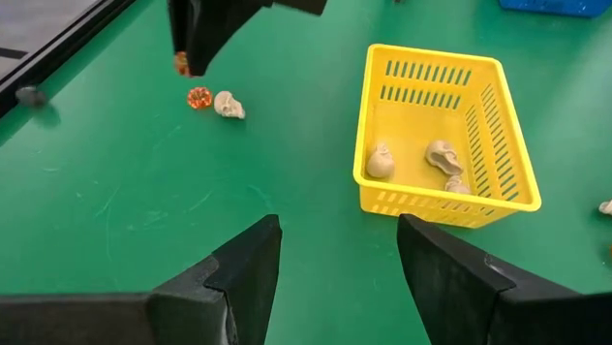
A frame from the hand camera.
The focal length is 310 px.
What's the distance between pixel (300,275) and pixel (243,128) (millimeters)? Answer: 145
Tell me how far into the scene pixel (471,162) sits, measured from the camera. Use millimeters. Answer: 264
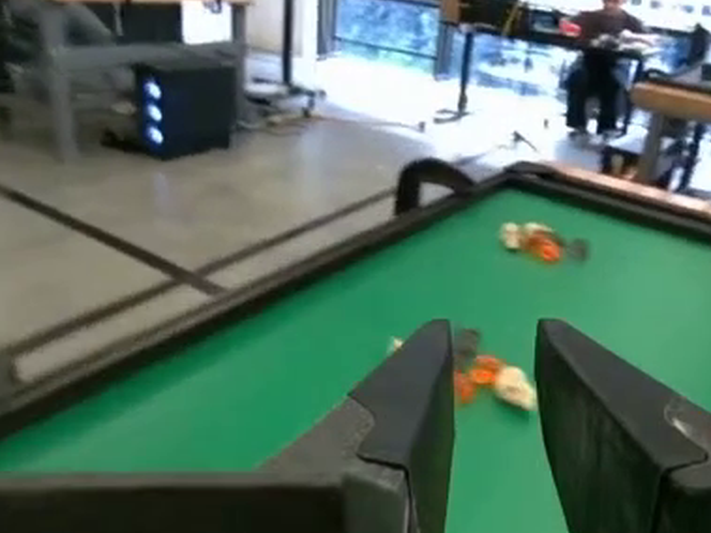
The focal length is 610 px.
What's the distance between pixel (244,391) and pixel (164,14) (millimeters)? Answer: 3232
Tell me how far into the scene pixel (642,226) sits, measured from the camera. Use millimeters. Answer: 681
